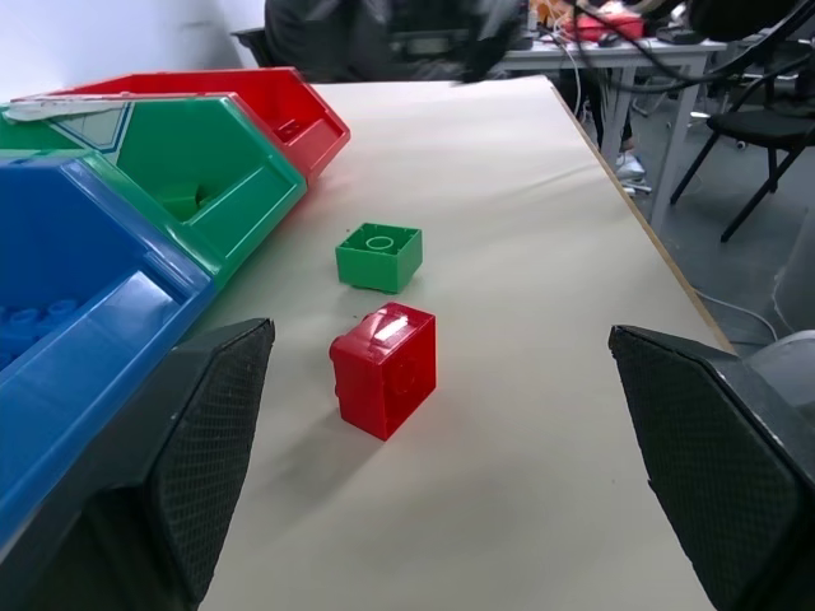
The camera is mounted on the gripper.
From this view, does the green brick located at (377, 256) appear wider than 0.06 m? Format: JSON
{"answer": false}

Image question: is the green brick located at (377, 256) up or down from the red brick located at (382, 371)? Format: JSON
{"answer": "up"}

If the robot picked up the green brick located at (377, 256) and carried it to the red brick located at (382, 371), would that object end up farther from the camera or closer to it than where it started? Format: JSON
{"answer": "closer"}

